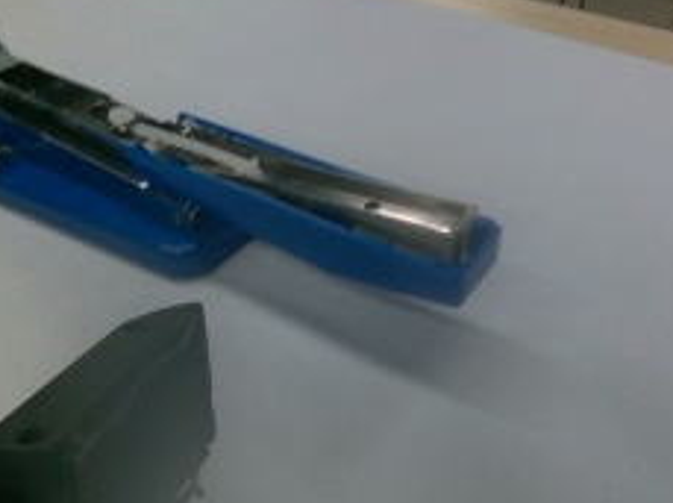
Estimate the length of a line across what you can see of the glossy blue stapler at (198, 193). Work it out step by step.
True size ≈ 4.7 cm
Edges: (169, 275), (222, 129)
Size in pixels = √((222 - 169)² + (275 - 129)²) = 155 px
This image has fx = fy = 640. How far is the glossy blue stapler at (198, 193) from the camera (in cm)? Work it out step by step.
Distance = focal length · true size / size in pixels = 640 · 4.7 / 155 = 19.4 cm
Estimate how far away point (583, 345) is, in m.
0.180
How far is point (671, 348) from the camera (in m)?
0.180
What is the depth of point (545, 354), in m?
0.178
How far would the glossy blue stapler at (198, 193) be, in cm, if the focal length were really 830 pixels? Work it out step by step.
Distance = focal length · true size / size in pixels = 830 · 4.7 / 155 = 25.2 cm
